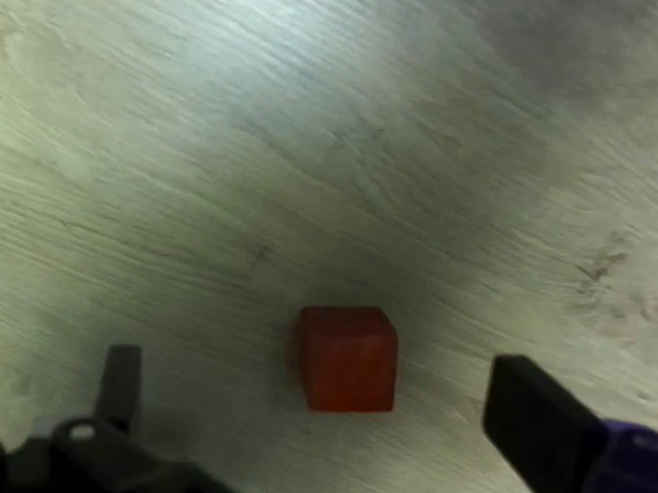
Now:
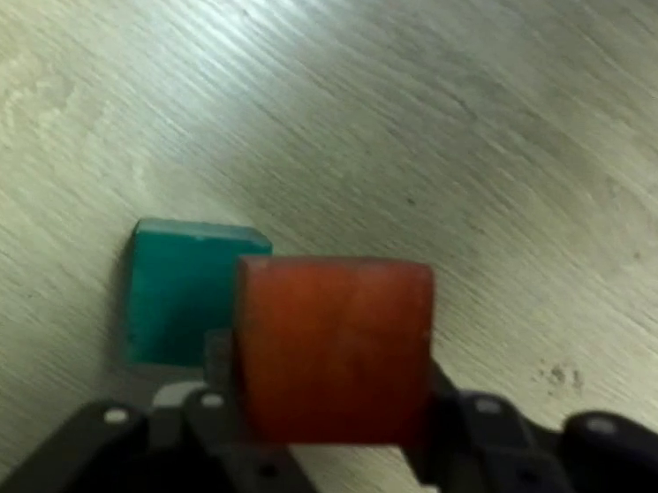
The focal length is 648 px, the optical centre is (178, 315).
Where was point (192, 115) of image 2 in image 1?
hidden
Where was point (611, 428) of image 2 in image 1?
on the gripper
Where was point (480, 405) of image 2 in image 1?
on the gripper
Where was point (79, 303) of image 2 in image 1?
out of view
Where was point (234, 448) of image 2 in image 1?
on the gripper
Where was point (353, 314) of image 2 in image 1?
moved
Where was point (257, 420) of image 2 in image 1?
on the gripper
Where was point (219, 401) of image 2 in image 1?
on the gripper
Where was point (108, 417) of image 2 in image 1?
on the gripper
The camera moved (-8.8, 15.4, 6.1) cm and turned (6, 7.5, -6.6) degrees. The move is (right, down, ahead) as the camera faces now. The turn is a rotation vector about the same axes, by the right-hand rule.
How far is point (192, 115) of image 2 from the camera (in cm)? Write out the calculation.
In image 1: hidden, so can't triangulate
Depth by eye ≈ 27.2 cm
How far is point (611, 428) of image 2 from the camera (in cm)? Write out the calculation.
In image 1: it moves with the camera, so can't triangulate
Depth by eye ≈ 11.7 cm
